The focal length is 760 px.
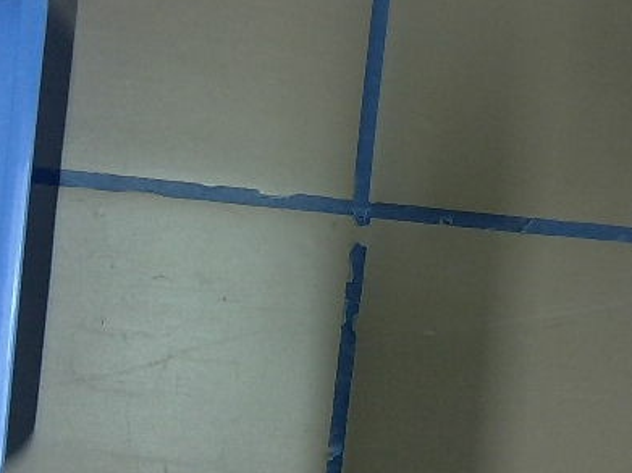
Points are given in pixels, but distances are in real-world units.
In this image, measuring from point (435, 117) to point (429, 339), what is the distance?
0.466ft

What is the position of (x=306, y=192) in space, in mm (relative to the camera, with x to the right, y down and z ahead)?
(-6, -26, 460)

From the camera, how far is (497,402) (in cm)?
49.2

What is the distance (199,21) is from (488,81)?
0.172 m

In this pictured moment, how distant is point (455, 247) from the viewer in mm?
466

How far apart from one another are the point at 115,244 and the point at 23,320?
76 mm

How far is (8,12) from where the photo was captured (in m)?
0.433

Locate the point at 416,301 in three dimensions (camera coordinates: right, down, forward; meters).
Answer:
(0.063, 0.041, 0.475)

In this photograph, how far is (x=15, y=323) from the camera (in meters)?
0.447

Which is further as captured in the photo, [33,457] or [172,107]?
[33,457]

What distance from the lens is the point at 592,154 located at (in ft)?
1.477

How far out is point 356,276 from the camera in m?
0.471

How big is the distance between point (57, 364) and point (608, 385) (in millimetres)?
355

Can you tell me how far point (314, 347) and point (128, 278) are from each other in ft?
0.404

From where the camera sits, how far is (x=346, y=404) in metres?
0.492

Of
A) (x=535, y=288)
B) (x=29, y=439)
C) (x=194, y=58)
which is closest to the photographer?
(x=194, y=58)

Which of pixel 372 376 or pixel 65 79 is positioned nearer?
pixel 65 79

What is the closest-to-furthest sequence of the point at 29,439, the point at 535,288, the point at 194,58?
1. the point at 194,58
2. the point at 535,288
3. the point at 29,439

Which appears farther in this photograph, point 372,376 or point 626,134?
point 372,376

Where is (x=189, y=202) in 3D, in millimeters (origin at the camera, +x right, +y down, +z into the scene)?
(-76, -20, 463)

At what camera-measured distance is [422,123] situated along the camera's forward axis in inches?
17.65

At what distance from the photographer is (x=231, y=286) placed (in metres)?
0.475

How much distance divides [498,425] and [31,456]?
30.6 centimetres
